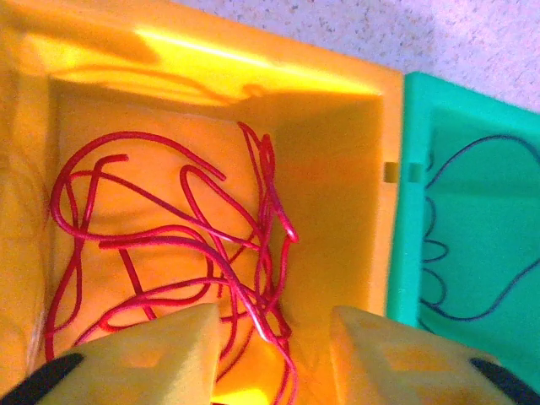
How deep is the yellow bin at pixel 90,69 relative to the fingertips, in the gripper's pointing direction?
1.4 inches

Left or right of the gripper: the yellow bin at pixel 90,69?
left

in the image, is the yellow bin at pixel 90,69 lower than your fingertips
no

